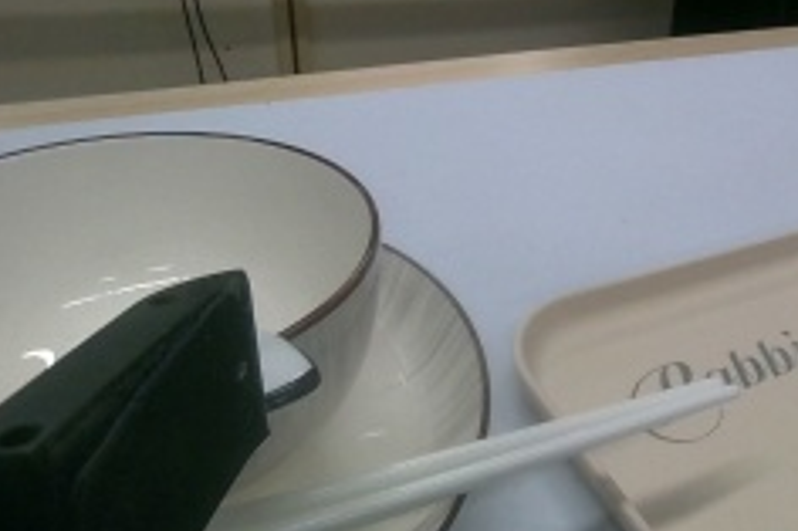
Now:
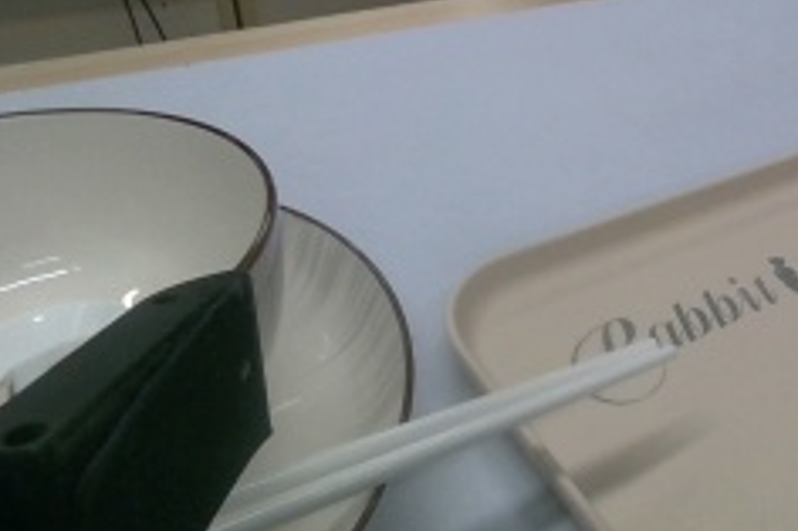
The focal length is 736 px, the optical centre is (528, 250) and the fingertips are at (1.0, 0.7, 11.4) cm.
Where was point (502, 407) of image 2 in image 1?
[567, 433]
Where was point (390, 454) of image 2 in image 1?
[459, 470]
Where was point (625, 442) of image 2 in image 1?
[683, 478]
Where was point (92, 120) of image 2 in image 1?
[210, 143]
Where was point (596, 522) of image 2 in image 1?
out of view
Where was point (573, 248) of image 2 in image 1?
[633, 292]
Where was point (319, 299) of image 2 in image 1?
[396, 323]
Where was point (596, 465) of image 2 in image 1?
[656, 497]
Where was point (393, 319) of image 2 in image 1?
[470, 347]
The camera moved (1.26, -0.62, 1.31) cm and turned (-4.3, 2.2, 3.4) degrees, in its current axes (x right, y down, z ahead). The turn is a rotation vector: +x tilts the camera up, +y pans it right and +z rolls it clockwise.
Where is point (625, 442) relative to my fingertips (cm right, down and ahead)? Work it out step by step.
Match in image 1: (683, 478)
Lens distortion: small
With the camera's turn undone = (683, 478) rotated by (4.3, -2.2, -3.4) degrees = (662, 409)
Parallax in x = 662 − 625 = 37 px
Pixels from centre = 662 − 528 = 134 px
Depth = (focal length × move right − pixels from centre × move ahead) / parallax = (736 × 1.26 − 134 × 1.31) / 37 = (927.36 − 175.54) / 37 = 751.82 / 37 = 20.3 cm
Right of the camera = (x − centre x) × depth / focal length = (625 − 528) × 20.3 / 736 = 2.7 cm
Down from the camera = (y − centre y) × depth / focal length = (442 − 250) × 20.3 / 736 = 5.3 cm
From the fingertips = (right, down, depth) − fingertips = (2.7, 5.3, 20.3) − (1.0, 0.7, 11.4) = (1.7, 4.6, 8.9) cm
Between the fingers? no
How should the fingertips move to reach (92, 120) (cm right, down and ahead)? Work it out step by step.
Match in image 1: (210, 143)
Lens distortion: small
With the camera's turn undone = (210, 143) rotated by (4.3, -2.2, -3.4) degrees = (164, 104)
Parallax in x = 164 − 92 = 72 px
Pixels from centre = 164 − 528 = -364 px
Depth = (focal length × move right − pixels from centre × move ahead) / parallax = (736 × 1.26 − (-364) × 1.31) / 72 = (927.36 − (-476.84)) / 72 = 1404.2 / 72 = 19.5 cm
Right of the camera = (x − centre x) × depth / focal length = (92 − 528) × 19.5 / 736 = -11.6 cm
Down from the camera = (y − centre y) × depth / focal length = (120 − 250) × 19.5 / 736 = -3.4 cm
From the fingertips = (right, down, depth) − fingertips = (-11.6, -3.4, 19.5) − (1.0, 0.7, 11.4) = (-12.6, -4.1, 8.1) cm
Between the fingers? no
